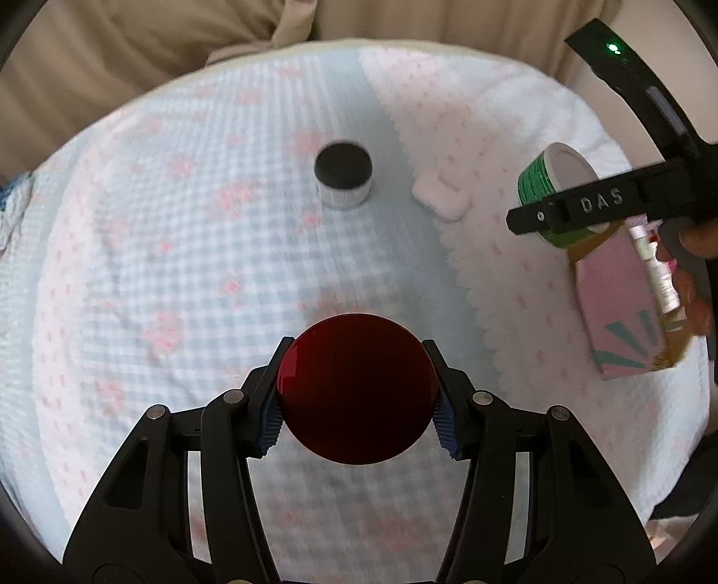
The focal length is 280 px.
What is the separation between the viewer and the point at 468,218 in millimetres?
278

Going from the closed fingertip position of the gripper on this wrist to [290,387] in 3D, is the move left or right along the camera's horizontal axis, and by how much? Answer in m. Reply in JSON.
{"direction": "left", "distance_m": 0.022}

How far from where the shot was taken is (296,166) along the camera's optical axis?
0.969 feet

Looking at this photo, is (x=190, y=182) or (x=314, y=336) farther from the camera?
(x=190, y=182)

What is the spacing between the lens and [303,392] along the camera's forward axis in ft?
0.271

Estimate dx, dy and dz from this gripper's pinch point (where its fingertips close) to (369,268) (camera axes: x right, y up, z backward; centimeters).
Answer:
(1.1, 4.8, -11.9)

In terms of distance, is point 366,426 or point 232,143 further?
point 232,143

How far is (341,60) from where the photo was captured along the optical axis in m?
0.415

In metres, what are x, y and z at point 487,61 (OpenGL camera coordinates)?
(0.320, 0.547, -0.463)

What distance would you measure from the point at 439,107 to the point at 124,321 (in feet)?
1.684

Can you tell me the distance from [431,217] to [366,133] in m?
0.151

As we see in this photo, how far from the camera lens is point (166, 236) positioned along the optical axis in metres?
0.253

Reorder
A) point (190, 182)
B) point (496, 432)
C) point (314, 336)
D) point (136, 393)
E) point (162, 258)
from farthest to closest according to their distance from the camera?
point (190, 182) → point (162, 258) → point (136, 393) → point (314, 336) → point (496, 432)

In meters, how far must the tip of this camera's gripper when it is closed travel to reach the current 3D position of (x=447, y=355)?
0.122

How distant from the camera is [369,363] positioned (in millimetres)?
85

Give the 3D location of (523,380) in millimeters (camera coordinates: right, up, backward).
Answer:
(155, -91, -213)

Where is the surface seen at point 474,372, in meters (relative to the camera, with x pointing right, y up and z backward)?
(0.101, -0.078, -0.216)

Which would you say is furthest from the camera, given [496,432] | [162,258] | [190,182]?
[190,182]

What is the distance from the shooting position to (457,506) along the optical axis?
0.546 ft

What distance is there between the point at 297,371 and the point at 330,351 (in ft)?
0.041

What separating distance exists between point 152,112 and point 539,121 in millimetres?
763

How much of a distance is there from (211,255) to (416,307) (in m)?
0.203

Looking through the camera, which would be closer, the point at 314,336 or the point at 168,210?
the point at 314,336

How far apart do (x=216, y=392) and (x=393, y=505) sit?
0.572 ft

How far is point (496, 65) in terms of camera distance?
0.462 m

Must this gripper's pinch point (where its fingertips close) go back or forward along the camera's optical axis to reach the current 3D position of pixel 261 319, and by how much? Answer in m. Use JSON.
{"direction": "forward", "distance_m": 0.096}

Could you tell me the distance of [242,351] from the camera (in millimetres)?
214
